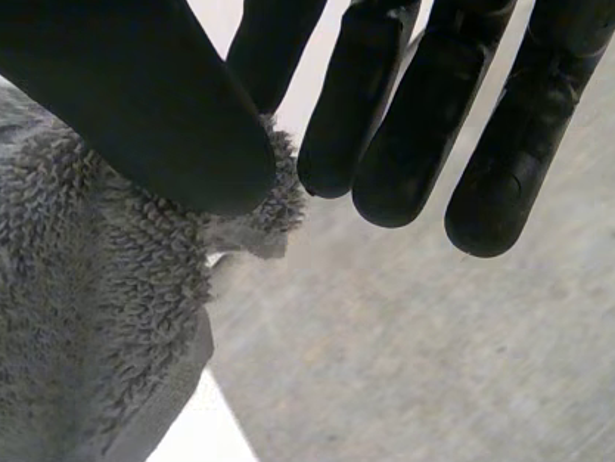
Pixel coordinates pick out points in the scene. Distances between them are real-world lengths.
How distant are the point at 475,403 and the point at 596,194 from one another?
0.870ft

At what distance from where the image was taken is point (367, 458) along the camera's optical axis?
661mm

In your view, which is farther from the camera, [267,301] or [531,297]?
[267,301]

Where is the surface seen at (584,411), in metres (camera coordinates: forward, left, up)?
(0.554, -0.267, -0.173)

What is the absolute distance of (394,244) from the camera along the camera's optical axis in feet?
2.516

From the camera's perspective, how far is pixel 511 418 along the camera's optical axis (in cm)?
59.1

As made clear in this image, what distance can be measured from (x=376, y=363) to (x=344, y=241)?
18.8cm

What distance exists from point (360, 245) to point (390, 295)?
3.66 inches

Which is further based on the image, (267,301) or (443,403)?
(267,301)

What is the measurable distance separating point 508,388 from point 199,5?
0.566 meters

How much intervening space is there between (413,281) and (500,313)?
0.394 ft

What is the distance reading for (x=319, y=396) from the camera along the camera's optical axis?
0.735m

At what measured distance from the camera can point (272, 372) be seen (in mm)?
795

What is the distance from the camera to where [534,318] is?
620 mm

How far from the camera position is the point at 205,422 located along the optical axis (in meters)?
0.727

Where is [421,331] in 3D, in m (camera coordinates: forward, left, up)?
(0.692, -0.135, -0.120)

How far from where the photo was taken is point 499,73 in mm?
785

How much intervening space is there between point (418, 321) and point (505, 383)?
0.128 metres

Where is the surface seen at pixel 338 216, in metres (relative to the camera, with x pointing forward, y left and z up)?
(0.846, -0.045, 0.021)

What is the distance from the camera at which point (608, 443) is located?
532 mm
